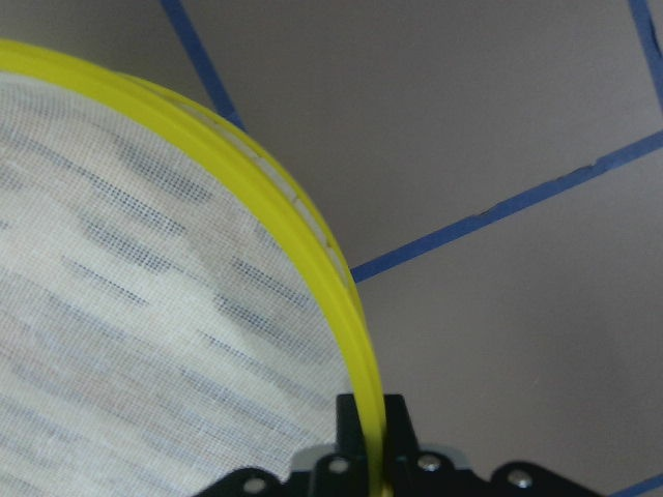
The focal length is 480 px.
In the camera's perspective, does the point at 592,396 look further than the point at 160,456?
Yes

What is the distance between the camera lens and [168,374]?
16.8cm

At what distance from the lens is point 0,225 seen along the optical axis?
0.504 ft

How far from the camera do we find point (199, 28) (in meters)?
0.262

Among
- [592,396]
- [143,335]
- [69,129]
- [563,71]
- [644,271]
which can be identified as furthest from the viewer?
[592,396]

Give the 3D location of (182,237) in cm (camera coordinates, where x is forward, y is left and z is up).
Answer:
(15.4, 5.0, 0.2)

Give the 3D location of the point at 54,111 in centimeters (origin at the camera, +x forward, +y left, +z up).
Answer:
(13.8, 8.2, 3.9)

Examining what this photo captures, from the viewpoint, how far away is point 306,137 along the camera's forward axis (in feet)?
0.913

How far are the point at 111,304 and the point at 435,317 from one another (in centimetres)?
20.4

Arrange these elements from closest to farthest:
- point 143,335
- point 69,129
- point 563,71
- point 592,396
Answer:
point 69,129 → point 143,335 → point 563,71 → point 592,396

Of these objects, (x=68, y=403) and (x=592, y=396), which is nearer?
(x=68, y=403)

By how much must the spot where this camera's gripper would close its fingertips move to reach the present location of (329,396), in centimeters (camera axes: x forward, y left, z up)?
(0.5, 1.3, 0.8)

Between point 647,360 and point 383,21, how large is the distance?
0.279 m

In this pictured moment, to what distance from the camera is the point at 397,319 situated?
308mm

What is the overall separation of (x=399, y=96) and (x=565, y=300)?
168 millimetres

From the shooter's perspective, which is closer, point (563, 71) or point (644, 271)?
point (563, 71)

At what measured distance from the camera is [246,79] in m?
0.270

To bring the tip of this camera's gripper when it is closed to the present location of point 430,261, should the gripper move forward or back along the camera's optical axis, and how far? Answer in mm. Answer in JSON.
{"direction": "forward", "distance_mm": 140}

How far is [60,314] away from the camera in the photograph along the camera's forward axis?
162mm

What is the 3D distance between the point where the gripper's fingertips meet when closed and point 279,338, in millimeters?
42

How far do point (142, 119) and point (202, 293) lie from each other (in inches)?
2.55

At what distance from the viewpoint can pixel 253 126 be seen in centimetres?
27.6

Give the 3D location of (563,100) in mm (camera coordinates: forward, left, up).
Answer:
(278, -131, 84)

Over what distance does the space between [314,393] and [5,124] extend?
0.128 meters

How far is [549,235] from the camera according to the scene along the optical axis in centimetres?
29.7

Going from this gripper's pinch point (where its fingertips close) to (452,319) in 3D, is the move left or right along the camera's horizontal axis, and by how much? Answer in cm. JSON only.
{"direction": "right", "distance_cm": 6.3}

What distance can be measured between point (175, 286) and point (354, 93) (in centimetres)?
16.5
